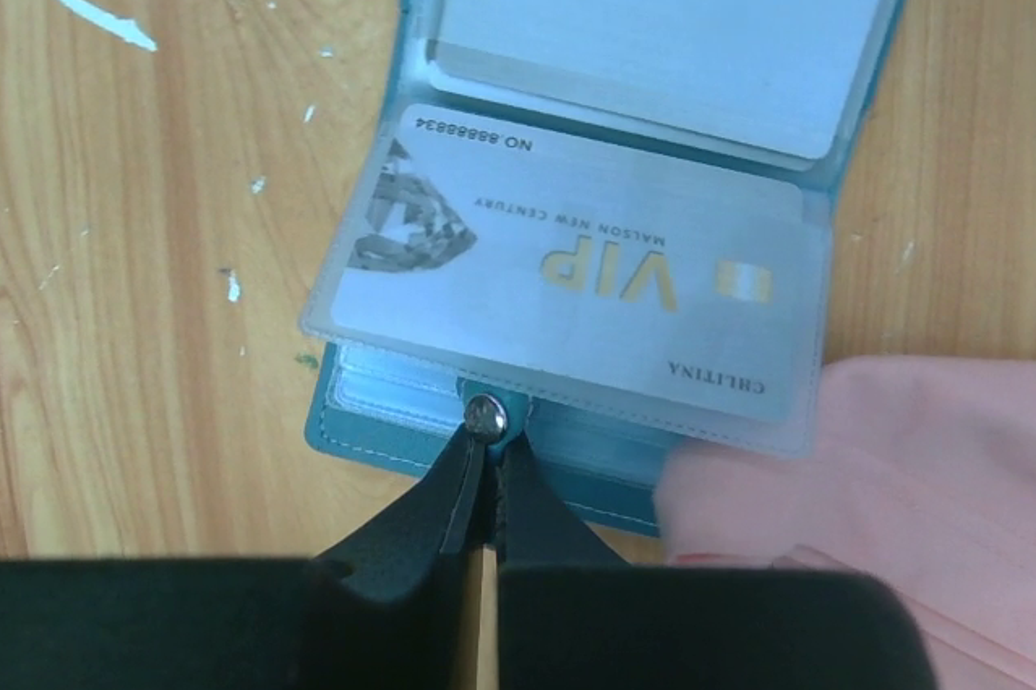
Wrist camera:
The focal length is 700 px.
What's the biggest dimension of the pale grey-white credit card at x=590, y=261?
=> roughly 88 millimeters
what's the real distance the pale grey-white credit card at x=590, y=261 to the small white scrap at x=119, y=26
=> roughly 125 millimeters
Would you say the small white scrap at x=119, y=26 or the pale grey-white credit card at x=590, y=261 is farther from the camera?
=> the small white scrap
